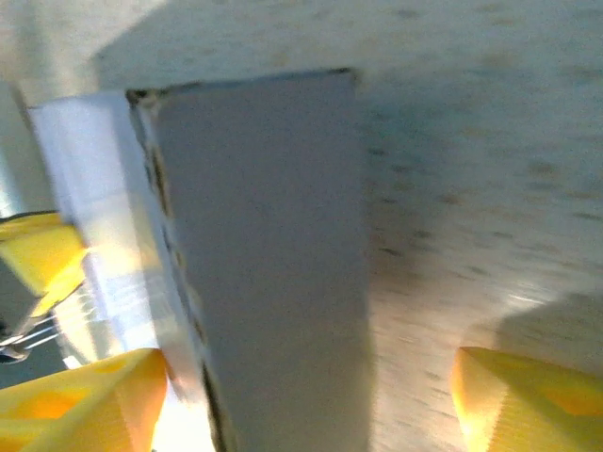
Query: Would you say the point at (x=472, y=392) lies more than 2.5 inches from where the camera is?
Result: Yes
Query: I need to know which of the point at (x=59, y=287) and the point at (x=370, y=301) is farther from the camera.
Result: My answer is the point at (x=59, y=287).
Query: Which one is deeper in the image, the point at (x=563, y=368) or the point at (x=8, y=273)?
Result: The point at (x=8, y=273), it's more distant.
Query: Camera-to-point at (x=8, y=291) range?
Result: That's 7.7 inches.
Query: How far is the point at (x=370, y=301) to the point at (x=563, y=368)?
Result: The distance is about 1.9 inches.
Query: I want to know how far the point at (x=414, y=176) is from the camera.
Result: I'd estimate 3.5 inches.
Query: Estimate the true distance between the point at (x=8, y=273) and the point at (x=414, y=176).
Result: Looks like 8.3 inches.
